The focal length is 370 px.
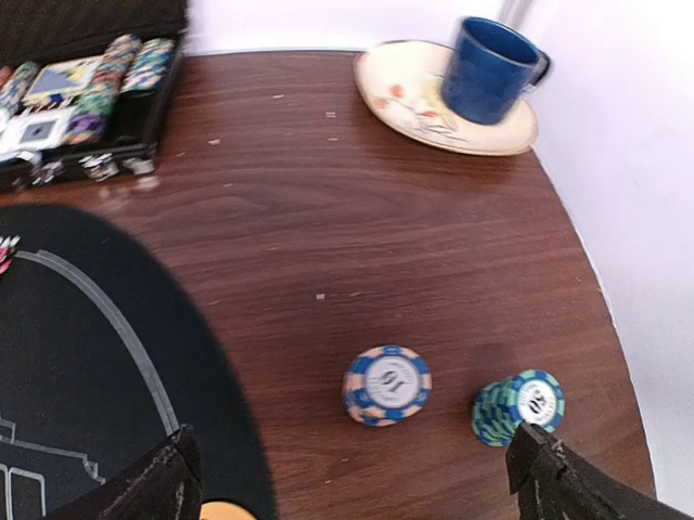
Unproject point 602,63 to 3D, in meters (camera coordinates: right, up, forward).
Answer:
(0.261, 0.203, 0.285)

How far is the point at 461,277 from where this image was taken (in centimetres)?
26.6

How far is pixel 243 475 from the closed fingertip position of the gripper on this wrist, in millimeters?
129

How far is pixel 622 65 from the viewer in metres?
0.259

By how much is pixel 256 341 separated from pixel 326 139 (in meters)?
0.189

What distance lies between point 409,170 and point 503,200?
0.091m

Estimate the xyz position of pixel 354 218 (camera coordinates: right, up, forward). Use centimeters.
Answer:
(0.1, 3.0, 27.9)

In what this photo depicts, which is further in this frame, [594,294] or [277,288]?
[594,294]

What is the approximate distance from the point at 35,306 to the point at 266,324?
0.600 feet

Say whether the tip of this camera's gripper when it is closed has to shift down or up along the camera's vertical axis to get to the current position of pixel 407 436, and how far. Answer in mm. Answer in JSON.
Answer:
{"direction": "down", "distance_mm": 55}

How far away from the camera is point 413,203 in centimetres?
29.5

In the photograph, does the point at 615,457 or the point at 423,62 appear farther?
the point at 423,62

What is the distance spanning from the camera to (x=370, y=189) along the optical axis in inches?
11.64

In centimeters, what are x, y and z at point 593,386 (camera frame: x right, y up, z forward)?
(19.0, -10.1, 23.5)

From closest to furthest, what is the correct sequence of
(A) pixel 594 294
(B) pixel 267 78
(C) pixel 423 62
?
(A) pixel 594 294 → (B) pixel 267 78 → (C) pixel 423 62

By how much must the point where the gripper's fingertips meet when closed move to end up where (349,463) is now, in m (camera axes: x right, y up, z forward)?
(-0.003, -0.067, 0.102)

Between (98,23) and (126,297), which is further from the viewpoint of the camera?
(98,23)

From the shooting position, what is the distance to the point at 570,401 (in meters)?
0.227

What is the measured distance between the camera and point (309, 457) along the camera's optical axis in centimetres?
19.2

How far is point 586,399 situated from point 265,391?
235mm

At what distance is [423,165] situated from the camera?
0.318m

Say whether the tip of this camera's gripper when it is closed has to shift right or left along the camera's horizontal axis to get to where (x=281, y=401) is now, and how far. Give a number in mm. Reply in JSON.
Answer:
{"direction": "left", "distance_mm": 44}

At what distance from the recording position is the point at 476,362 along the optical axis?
9.26 inches

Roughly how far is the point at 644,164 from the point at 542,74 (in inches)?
5.64

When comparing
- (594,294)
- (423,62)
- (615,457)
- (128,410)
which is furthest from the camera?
(423,62)

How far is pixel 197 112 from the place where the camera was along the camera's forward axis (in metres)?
0.316

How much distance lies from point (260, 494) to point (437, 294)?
177 millimetres
